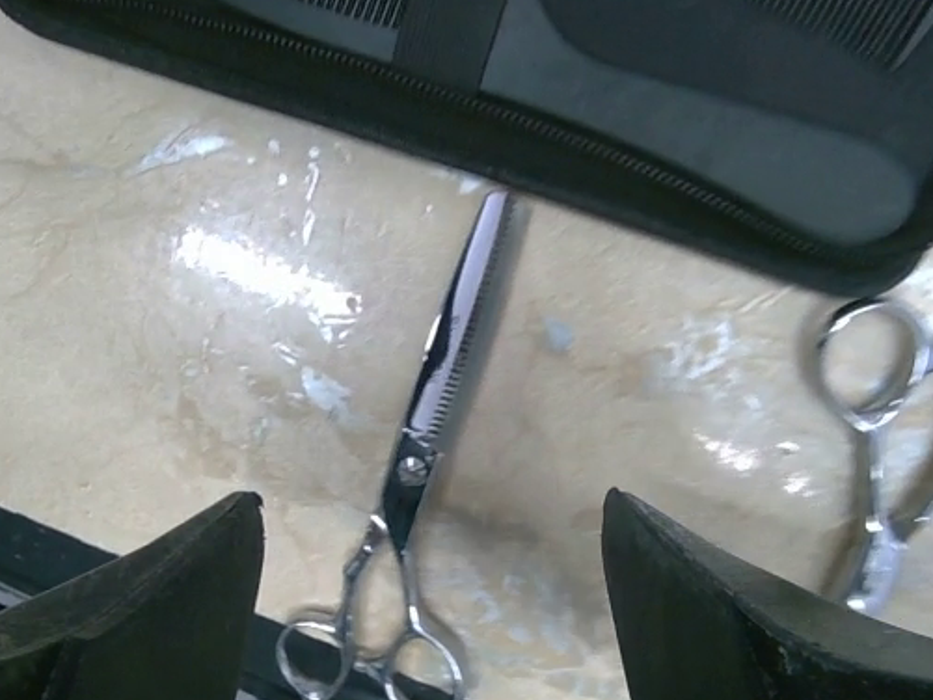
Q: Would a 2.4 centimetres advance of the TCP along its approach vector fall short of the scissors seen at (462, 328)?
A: yep
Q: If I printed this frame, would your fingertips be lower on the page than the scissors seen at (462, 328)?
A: yep
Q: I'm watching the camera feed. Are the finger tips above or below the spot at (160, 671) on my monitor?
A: above
